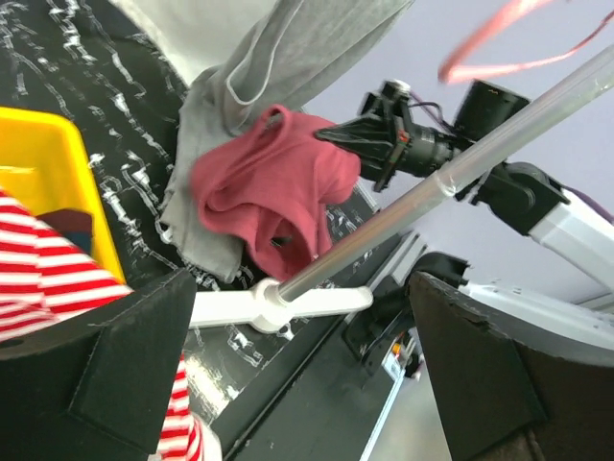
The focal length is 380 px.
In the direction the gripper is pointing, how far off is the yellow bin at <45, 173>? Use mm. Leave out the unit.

177

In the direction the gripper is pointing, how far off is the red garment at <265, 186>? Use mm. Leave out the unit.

210

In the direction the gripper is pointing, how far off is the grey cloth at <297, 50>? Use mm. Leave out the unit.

330

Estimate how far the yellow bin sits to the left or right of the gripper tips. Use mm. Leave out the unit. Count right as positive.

-239

